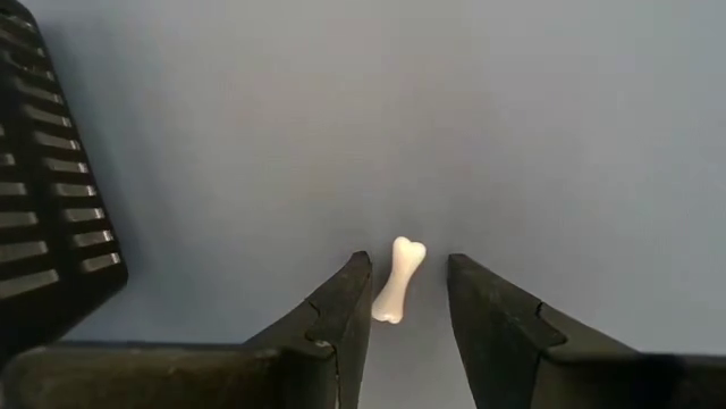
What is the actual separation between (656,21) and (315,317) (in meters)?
0.117

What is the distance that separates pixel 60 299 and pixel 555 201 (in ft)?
0.412

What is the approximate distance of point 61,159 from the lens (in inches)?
3.72

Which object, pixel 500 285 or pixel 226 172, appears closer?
pixel 500 285

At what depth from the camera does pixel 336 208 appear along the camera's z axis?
110 millimetres

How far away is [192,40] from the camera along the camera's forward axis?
0.107 metres

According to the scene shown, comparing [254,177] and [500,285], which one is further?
[254,177]

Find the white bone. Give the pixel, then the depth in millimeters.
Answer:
[398,280], 106 millimeters

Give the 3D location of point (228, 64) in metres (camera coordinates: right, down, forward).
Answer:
(-0.040, -0.042, 0.107)

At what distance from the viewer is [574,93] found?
0.334 ft

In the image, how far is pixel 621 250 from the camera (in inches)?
4.15

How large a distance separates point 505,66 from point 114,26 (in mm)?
115

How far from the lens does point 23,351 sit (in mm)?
68

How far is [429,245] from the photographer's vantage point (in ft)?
0.357

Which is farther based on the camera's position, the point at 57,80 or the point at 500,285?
the point at 57,80

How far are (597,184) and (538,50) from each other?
4.1cm

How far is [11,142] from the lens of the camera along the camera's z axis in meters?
0.081

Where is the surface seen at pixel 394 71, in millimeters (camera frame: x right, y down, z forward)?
(8, -39, 104)
